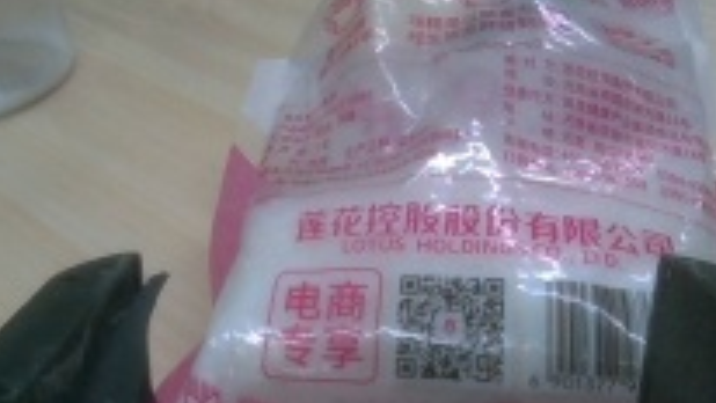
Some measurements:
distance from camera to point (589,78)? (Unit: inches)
Depth: 7.5 in.
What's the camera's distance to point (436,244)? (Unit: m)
It's about 0.161 m away.
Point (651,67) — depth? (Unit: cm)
Roughly 20.0 cm.
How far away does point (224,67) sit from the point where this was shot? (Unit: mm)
It's about 325 mm away.
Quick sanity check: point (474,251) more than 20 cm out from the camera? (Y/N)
N
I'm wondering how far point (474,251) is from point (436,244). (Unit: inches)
My estimate is 0.3 in.
